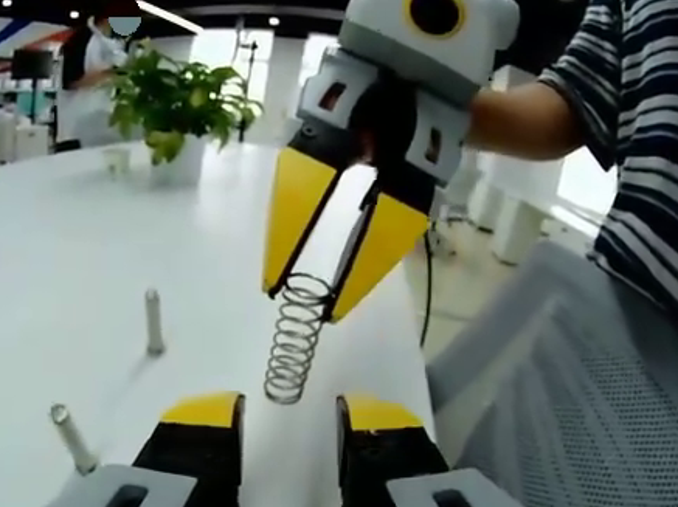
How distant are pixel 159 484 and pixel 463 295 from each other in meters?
2.532

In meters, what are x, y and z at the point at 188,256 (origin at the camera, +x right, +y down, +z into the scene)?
(-0.196, 0.005, 0.398)

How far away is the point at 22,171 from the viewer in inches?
23.55

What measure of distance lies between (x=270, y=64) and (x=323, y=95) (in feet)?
17.049

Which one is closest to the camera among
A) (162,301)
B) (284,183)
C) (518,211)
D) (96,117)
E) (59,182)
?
(284,183)

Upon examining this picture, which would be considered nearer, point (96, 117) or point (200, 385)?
point (200, 385)

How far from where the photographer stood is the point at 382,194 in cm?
11.3

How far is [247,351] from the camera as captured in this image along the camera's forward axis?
26.6 centimetres

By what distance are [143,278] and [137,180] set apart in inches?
19.90

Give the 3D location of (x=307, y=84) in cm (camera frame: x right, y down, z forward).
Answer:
(-1.2, -7.6, 13.3)

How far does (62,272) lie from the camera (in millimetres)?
281

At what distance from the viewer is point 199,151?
0.707 meters

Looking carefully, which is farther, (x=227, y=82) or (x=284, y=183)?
(x=227, y=82)

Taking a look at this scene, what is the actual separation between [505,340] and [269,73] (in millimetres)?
5157

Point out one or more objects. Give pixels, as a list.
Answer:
- spring (298, 337)

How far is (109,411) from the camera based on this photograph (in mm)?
163

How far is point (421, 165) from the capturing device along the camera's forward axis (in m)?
0.128

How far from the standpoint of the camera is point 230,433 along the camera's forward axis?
0.076 meters
